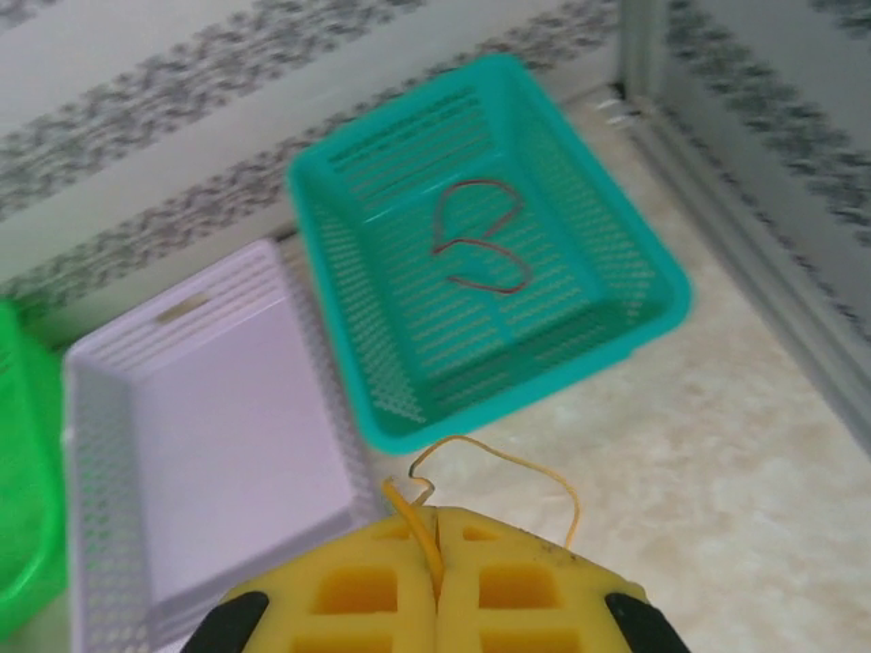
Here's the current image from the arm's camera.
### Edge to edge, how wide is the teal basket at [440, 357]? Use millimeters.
approx. 260 millimeters

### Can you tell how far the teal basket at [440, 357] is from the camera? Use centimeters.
approx. 52.1 centimeters

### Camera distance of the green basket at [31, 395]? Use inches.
approx. 21.0 inches

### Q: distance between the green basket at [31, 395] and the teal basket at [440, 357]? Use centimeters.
approx. 41.3 centimeters

